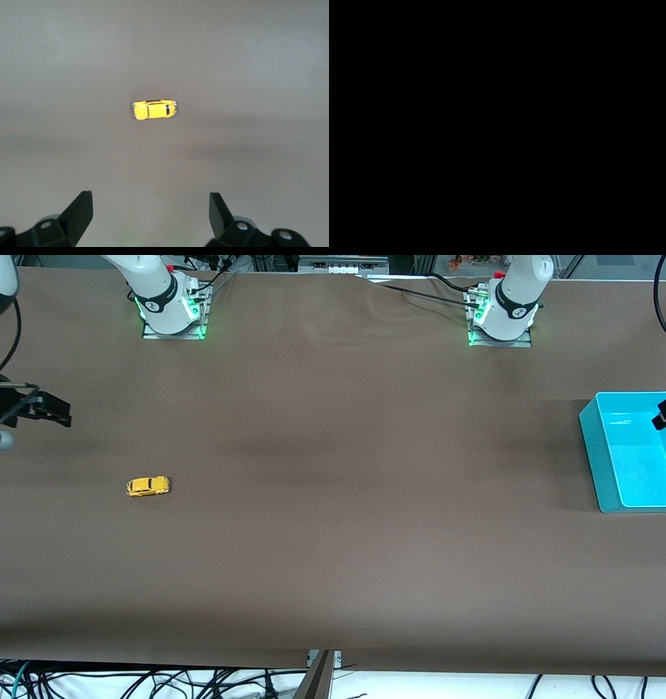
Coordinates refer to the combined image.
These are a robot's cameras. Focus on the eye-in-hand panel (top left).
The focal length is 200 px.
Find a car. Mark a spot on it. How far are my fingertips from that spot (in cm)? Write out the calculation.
Where the fingertips would meet: pixel (152, 196), depth ≈ 16.4 cm
Car: pixel (154, 110), depth ≈ 49.7 cm
Ahead = object depth - fingertip depth = 49.7 - 16.4 = 33.3 cm
Right of the fingertips ≈ -1.7 cm
Down from the fingertips ≈ -9.4 cm
Total distance = √(ahead² + right² + down²) = √(33.3² + (-1.7)² + (-9.4)²) = 34.6 cm
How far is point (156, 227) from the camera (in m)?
0.61
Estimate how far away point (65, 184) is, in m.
0.57
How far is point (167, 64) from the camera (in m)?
0.50
